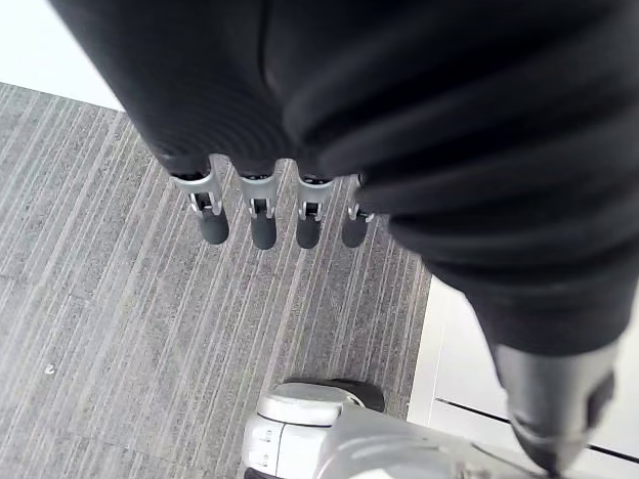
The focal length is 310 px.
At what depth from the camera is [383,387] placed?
562 millimetres

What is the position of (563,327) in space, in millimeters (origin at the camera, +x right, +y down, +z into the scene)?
(59, 21, 73)

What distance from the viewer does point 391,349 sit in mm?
575

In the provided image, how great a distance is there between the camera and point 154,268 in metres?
0.60

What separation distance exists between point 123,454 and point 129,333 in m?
0.20

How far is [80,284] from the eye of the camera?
592 millimetres

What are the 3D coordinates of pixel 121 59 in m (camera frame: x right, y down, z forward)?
(-0.039, -0.036, 0.064)

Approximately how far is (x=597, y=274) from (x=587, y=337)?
2.2cm

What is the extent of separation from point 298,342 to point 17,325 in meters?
0.51

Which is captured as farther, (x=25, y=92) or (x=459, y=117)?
(x=25, y=92)

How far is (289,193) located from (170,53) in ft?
1.87

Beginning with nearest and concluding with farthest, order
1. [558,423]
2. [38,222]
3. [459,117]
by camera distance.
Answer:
[459,117], [558,423], [38,222]

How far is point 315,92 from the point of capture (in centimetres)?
6.2

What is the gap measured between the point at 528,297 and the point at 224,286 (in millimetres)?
580

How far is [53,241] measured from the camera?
1.995 ft

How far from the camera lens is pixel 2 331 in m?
0.56

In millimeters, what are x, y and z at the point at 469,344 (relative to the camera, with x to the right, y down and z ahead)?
(213, 149, 434)

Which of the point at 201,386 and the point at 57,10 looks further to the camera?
the point at 201,386

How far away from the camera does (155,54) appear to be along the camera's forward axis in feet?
0.20

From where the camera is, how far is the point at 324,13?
5.2 cm

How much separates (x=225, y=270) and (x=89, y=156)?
37.0 centimetres

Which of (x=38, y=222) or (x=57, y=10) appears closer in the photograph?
(x=57, y=10)

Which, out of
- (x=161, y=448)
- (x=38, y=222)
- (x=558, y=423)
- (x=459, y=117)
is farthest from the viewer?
(x=38, y=222)
